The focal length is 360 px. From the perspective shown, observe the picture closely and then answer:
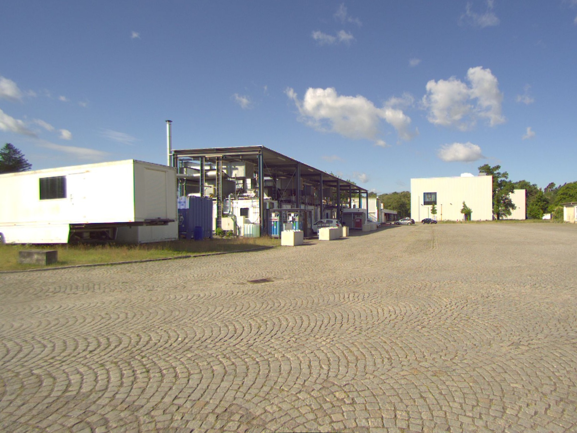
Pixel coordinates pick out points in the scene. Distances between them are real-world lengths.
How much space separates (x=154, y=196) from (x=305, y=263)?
7967mm

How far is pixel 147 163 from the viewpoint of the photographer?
51.2 ft

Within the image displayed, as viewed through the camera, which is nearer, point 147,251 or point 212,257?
point 212,257

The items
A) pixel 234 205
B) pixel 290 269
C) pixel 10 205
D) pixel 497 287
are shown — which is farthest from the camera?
pixel 234 205

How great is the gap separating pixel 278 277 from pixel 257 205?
18.8 m

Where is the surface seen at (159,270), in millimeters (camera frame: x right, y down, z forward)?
(-3882, 1571, 10985)

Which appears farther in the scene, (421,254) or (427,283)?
(421,254)

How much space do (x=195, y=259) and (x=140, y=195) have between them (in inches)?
165

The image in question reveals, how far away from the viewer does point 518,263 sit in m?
9.89

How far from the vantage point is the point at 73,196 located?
53.2ft

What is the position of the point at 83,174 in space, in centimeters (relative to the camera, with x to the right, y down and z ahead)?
(-879, -172, 1595)

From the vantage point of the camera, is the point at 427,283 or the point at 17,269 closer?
the point at 427,283

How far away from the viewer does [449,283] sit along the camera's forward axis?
291 inches

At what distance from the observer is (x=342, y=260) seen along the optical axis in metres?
12.6

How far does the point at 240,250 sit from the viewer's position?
16.3m

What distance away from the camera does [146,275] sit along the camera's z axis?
33.6 ft

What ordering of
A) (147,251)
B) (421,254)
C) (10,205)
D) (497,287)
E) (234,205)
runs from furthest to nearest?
(234,205), (10,205), (147,251), (421,254), (497,287)

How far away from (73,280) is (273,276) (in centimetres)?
516

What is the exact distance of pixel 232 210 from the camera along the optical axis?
95.0ft

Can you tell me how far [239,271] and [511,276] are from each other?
282 inches

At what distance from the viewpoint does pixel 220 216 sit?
28799mm

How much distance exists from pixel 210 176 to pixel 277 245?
1377cm

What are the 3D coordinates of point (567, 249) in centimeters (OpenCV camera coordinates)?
(1120, 126, 1356)
